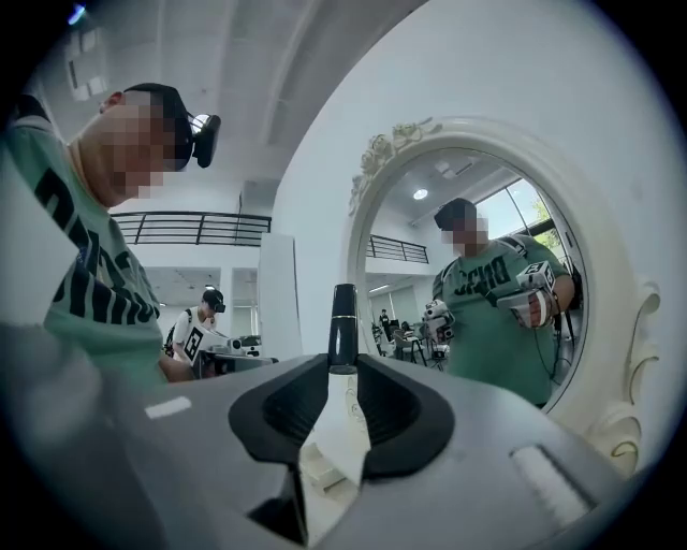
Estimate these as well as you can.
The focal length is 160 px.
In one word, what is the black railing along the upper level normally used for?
Safety

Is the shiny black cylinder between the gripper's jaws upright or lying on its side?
Standing upright

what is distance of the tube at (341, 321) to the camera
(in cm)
11.9 cm

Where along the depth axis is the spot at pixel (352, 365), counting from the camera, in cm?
10.3 cm

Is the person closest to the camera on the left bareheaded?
No, the person is wearing a black cap.

